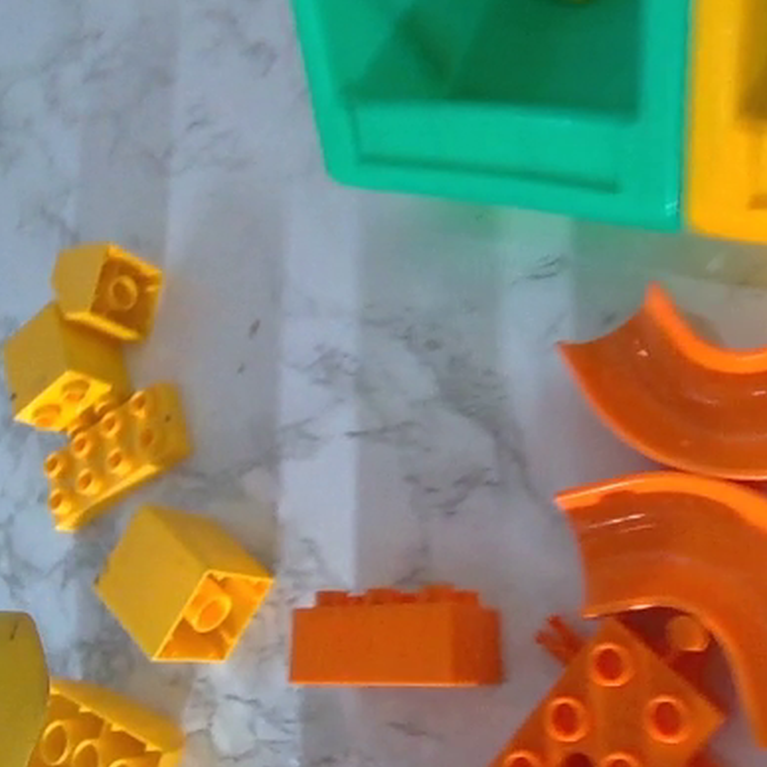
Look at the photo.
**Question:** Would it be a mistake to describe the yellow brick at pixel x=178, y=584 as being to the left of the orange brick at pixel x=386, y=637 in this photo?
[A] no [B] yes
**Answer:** [A]

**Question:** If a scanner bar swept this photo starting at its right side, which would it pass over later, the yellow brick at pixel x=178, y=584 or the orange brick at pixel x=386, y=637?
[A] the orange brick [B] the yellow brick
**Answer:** [B]

